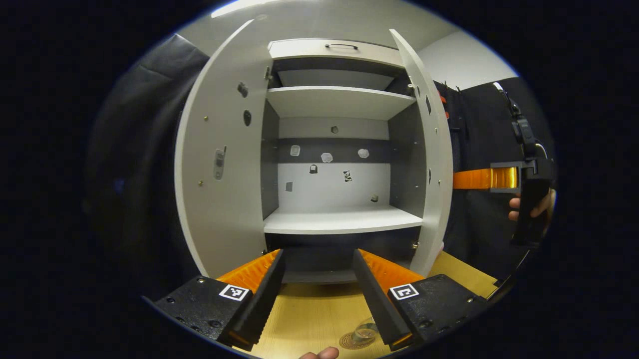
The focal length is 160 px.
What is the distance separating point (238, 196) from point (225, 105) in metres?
0.183

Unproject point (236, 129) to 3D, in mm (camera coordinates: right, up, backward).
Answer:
(-148, 107, -248)

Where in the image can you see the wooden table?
[309,319]

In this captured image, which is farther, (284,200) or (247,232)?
(284,200)

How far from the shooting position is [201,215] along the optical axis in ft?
0.525

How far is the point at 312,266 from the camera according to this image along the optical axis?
0.477 m

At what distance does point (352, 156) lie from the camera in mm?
648

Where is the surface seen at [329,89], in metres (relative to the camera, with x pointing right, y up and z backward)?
(0.034, 0.311, -0.398)

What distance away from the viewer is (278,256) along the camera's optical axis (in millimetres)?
131

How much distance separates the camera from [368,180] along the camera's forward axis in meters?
0.658

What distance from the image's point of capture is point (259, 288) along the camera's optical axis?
0.077m

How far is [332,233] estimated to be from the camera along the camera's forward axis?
0.382 m

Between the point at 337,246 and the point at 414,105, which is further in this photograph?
the point at 337,246

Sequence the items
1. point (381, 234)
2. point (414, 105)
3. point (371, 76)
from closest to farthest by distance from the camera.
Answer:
point (414, 105) → point (371, 76) → point (381, 234)

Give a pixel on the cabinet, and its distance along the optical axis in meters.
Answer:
(339, 164), 0.649 meters

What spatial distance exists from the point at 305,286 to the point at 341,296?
5.93 inches

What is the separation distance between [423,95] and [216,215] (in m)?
0.586

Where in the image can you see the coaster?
(355,341)

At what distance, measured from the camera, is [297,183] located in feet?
2.130

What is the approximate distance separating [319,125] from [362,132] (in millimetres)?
189
